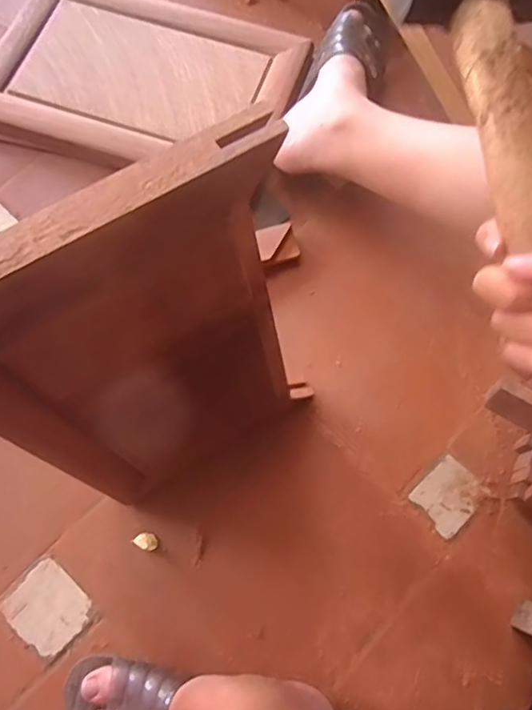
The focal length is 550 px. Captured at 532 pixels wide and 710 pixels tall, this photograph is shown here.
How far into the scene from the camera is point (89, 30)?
0.734 metres

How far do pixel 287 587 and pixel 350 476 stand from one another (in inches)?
5.24

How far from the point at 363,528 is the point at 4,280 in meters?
0.449

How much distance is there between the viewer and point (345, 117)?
1.928 ft

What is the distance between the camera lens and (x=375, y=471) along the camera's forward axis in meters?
0.601

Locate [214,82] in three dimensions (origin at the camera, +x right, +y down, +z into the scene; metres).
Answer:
(-0.064, -0.339, 0.708)

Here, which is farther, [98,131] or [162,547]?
[98,131]

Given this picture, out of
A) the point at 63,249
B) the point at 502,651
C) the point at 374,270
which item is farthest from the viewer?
the point at 374,270

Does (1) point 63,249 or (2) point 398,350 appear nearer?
(1) point 63,249

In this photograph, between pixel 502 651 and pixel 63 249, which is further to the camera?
pixel 502 651

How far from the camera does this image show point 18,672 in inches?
21.84

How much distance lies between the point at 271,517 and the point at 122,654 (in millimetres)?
199

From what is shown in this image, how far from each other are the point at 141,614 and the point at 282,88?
634mm

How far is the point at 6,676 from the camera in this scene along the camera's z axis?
0.556 meters

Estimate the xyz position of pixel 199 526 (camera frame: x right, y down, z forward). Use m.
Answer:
(-0.070, 0.182, 0.585)

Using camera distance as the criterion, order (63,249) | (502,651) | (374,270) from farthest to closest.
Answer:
(374,270), (502,651), (63,249)

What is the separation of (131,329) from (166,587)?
0.327m

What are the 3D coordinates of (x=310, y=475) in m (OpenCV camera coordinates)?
(0.049, 0.132, 0.601)

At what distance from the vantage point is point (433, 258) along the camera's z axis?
24.76 inches

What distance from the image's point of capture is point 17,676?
555 mm

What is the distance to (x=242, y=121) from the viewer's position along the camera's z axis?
0.300 m

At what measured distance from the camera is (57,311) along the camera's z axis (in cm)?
31.2

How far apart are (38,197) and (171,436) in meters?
0.351
